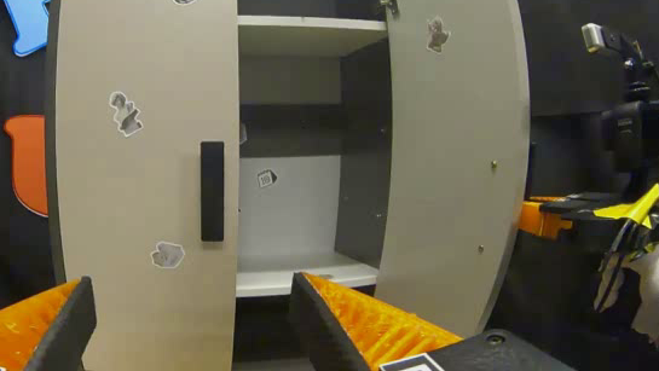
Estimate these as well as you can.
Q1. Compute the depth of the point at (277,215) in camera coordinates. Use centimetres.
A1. About 81.5 cm.

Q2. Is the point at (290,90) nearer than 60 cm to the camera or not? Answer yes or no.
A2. No.

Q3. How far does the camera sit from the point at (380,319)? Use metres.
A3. About 0.128 m.

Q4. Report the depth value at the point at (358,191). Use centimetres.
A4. About 73.9 cm.

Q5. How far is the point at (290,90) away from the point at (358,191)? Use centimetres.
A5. About 26.7 cm.

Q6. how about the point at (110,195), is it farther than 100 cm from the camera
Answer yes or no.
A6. No.

